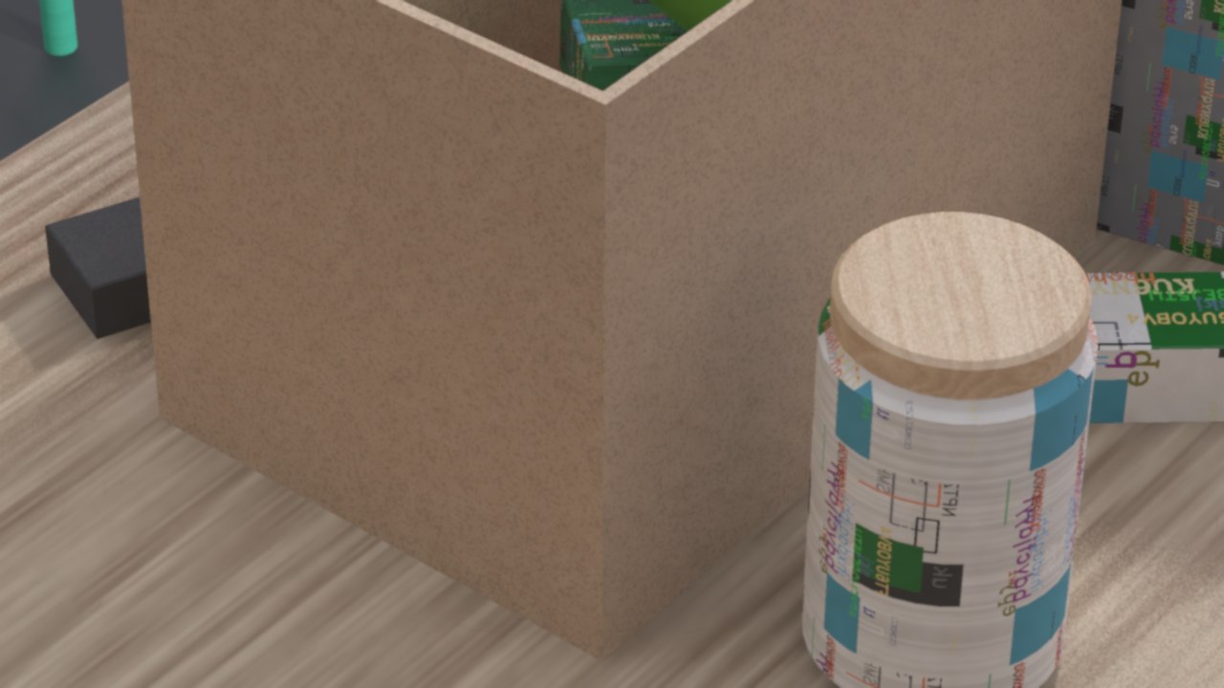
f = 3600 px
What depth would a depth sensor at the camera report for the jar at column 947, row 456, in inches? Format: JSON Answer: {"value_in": 42.7}
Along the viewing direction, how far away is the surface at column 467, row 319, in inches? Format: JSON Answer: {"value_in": 44.7}
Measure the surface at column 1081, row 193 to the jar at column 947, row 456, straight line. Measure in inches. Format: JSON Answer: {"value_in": 11.0}
